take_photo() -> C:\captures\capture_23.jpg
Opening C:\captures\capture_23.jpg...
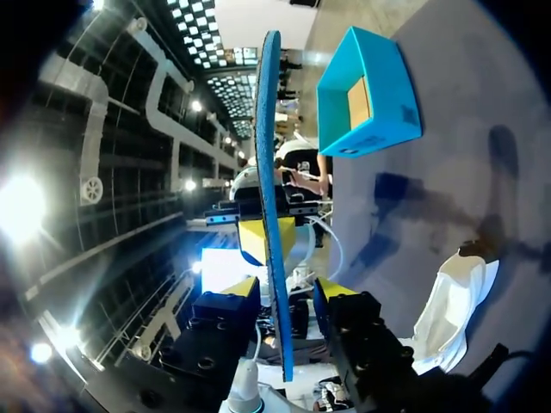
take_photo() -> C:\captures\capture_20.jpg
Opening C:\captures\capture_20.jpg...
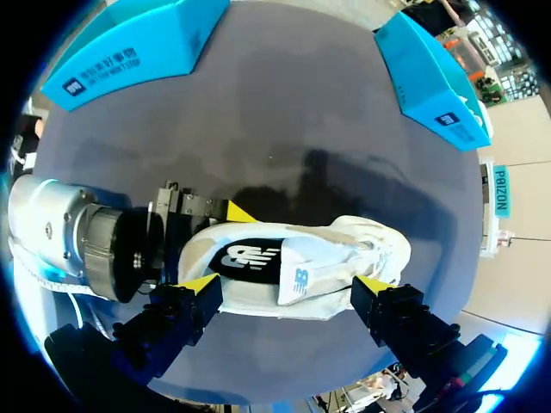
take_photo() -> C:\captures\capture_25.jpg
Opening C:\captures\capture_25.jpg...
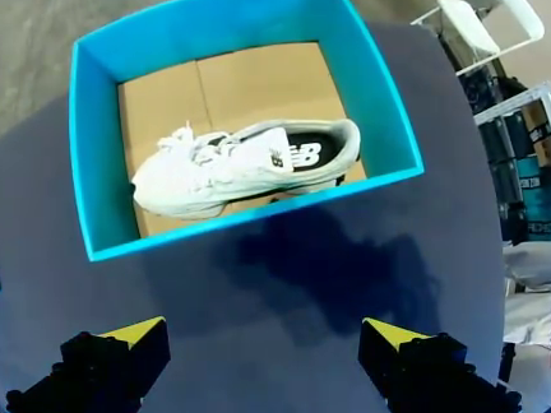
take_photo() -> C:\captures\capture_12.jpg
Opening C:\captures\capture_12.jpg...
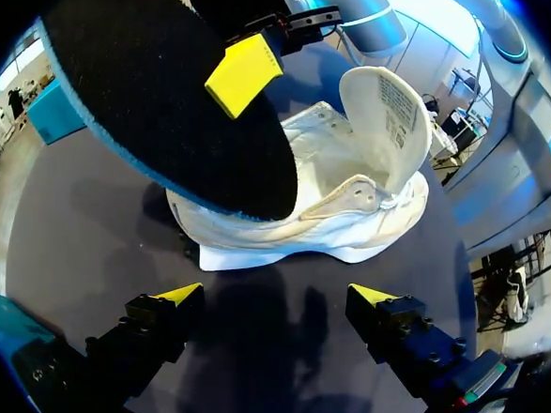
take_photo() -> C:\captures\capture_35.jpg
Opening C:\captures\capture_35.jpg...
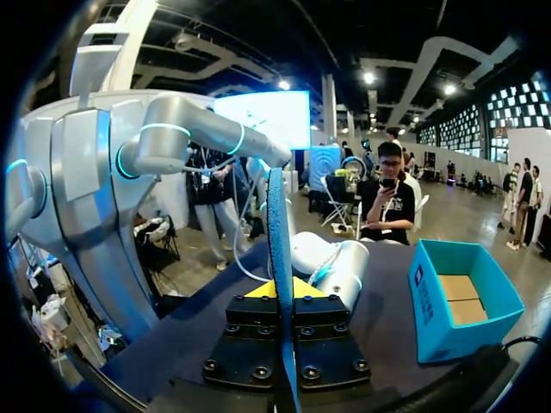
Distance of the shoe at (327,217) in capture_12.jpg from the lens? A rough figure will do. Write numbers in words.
twelve centimetres
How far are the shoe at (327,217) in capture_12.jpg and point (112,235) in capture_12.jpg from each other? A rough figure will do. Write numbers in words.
twenty-four centimetres
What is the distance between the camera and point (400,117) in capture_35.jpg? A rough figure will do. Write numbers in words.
five hundred twelve centimetres
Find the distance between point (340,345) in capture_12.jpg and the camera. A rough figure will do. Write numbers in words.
sixteen centimetres
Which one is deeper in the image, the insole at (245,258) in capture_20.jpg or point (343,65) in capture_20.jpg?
point (343,65) in capture_20.jpg
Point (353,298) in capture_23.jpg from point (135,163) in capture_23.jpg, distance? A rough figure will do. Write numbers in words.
six hundred four centimetres
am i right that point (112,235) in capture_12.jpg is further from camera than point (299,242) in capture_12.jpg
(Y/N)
Y
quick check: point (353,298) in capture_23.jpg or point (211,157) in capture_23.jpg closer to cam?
point (353,298) in capture_23.jpg
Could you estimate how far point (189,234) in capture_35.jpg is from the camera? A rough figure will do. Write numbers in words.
two hundred seventy-one centimetres
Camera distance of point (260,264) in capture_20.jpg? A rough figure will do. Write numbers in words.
nineteen centimetres
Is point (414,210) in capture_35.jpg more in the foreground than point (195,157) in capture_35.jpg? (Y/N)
Y
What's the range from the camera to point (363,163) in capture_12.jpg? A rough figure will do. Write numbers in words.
eighteen centimetres
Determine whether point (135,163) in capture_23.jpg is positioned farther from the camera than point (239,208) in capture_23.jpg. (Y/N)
Y
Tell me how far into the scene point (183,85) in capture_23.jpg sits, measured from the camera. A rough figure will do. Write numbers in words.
four hundred eighty-two centimetres
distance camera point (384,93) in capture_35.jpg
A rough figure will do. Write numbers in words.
four hundred seventy-two centimetres
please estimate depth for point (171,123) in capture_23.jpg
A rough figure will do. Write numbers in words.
four hundred ninety-three centimetres
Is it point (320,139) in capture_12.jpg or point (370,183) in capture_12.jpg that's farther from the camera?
point (320,139) in capture_12.jpg
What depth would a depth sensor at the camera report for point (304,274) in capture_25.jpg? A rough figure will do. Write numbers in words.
thirty-eight centimetres
